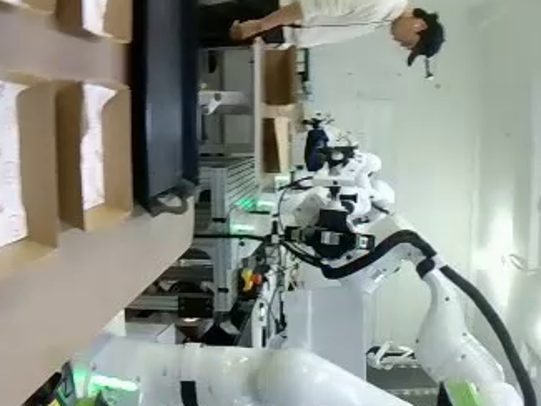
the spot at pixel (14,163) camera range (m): 0.471
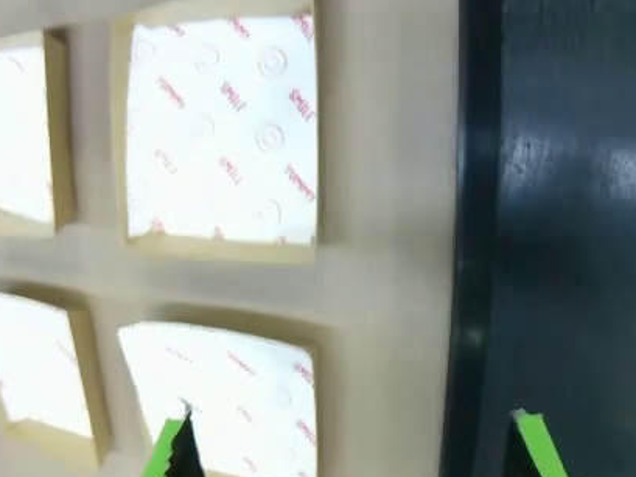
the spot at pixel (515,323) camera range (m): 0.290
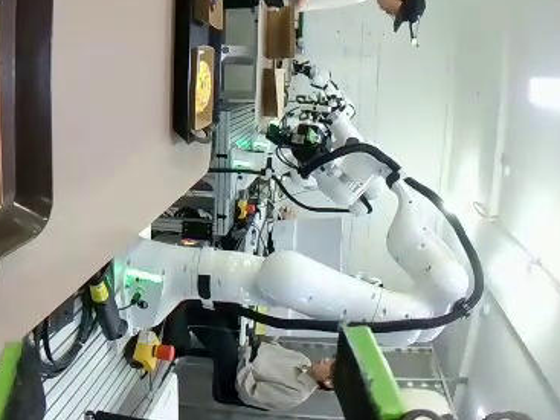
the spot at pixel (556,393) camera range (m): 3.058
